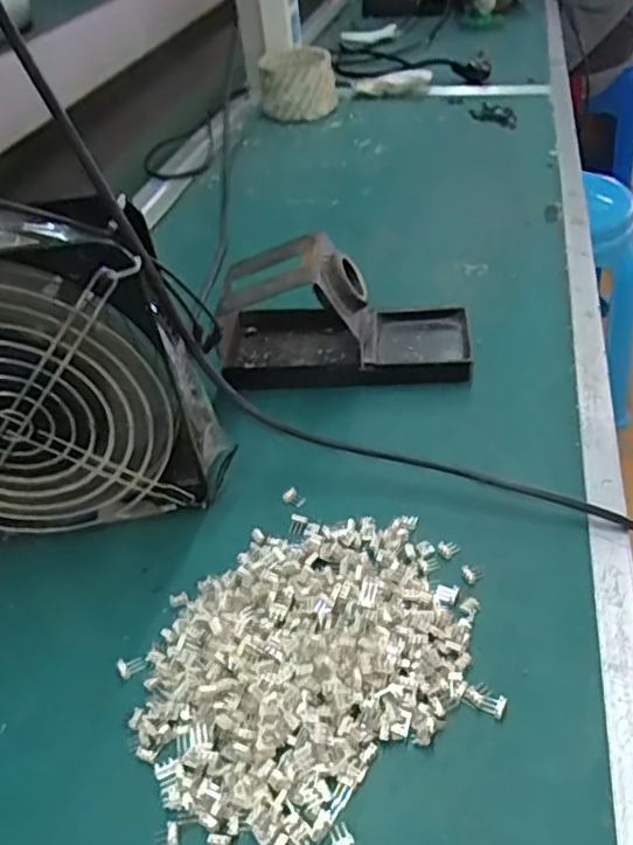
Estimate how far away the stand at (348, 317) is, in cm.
43.7
